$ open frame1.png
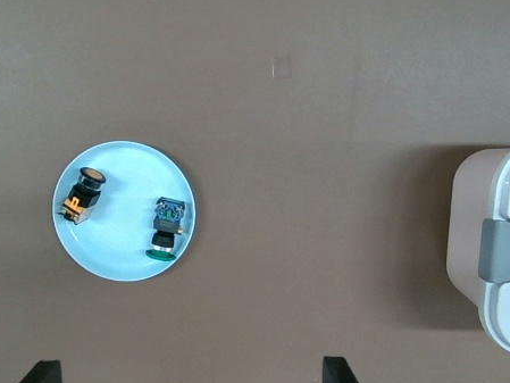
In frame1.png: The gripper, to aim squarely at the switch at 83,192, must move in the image up.
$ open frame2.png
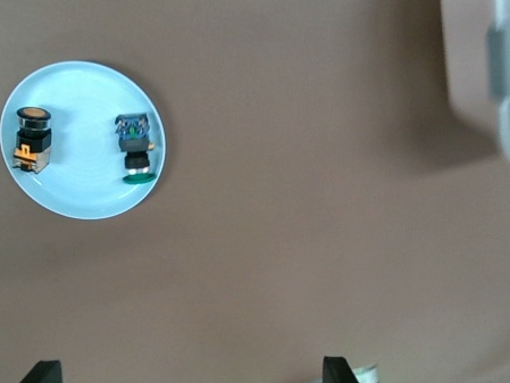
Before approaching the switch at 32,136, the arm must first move 0.197 metres left and 0.103 metres up.
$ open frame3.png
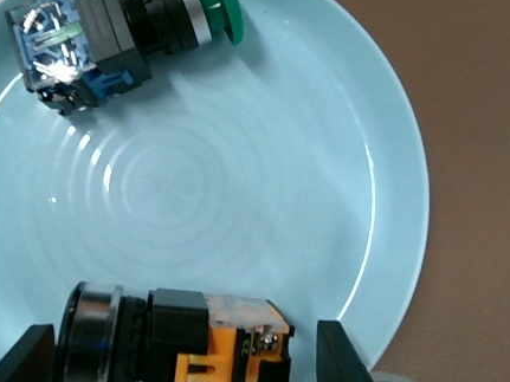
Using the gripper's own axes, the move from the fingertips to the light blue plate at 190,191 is 0.000 metres right, 0.050 metres up and 0.014 metres forward.
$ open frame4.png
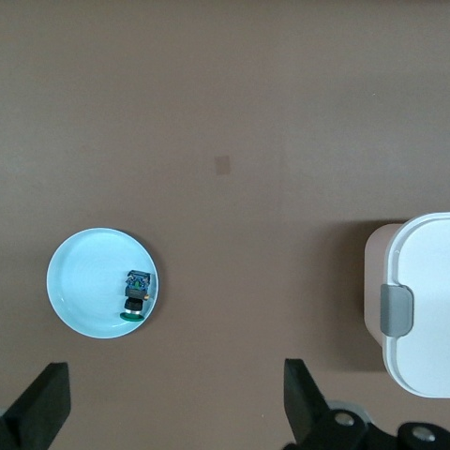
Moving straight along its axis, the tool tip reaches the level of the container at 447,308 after 0.279 metres.
